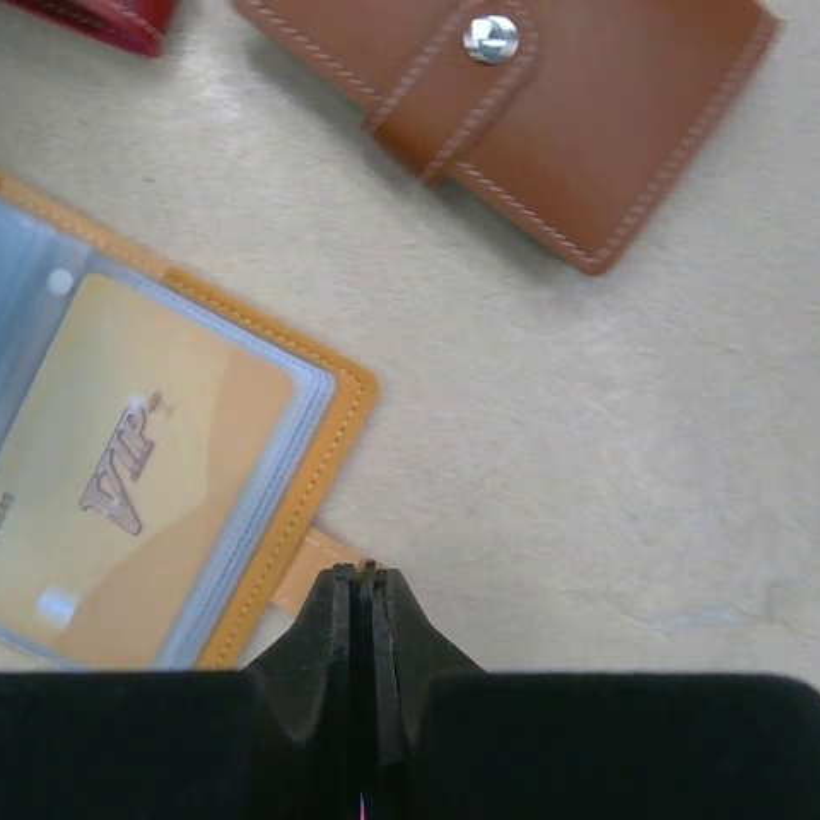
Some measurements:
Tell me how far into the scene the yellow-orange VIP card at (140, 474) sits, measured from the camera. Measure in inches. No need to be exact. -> Depth: 7 inches.
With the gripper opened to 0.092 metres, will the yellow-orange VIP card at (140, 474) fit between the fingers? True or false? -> True
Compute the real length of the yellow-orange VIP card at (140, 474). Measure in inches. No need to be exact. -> around 4 inches
